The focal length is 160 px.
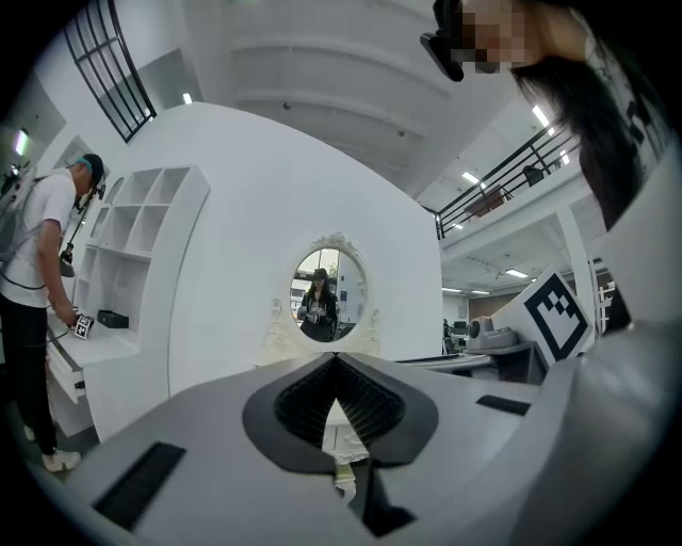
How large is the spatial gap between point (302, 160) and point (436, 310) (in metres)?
1.61

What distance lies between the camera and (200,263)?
0.82 meters

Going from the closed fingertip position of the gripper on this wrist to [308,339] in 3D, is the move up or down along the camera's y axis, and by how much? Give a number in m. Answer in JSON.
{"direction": "down", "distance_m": 0.307}

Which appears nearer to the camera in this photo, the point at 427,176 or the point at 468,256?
the point at 468,256

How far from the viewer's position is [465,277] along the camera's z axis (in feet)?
14.55

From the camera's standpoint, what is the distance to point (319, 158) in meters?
1.20

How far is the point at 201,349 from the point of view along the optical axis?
2.355 feet

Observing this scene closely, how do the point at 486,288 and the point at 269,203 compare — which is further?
the point at 486,288

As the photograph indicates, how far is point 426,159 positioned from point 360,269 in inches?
192.99

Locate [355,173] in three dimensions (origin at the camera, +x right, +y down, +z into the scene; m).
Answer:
(0.146, -0.850, 1.236)

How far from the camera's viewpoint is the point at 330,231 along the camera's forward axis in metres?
1.05

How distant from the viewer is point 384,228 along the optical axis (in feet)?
3.76

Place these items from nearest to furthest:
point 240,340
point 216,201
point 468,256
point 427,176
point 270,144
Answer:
point 240,340
point 216,201
point 270,144
point 468,256
point 427,176

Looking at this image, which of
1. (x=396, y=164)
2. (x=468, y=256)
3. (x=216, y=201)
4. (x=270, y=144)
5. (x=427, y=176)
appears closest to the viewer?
(x=216, y=201)

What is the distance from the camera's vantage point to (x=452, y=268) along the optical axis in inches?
152.01

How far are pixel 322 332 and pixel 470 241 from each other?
137.55 inches

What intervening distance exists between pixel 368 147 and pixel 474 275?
5177 millimetres

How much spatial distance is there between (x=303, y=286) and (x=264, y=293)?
0.753 feet

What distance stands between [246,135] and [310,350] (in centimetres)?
188.4

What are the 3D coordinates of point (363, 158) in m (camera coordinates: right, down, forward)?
(0.812, -3.628, 4.416)

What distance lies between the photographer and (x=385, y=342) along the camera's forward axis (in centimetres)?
91.6

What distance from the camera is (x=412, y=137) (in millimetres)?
3506

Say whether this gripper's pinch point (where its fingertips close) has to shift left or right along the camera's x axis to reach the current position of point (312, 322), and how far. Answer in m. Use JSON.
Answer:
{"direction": "left", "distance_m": 0.155}

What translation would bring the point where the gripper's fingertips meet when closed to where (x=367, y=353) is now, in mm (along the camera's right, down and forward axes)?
(160, 420, 761)

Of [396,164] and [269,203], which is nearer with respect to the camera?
[269,203]

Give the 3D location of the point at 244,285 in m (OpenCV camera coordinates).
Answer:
(-0.551, 0.074, 0.864)

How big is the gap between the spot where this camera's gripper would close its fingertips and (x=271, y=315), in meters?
0.84
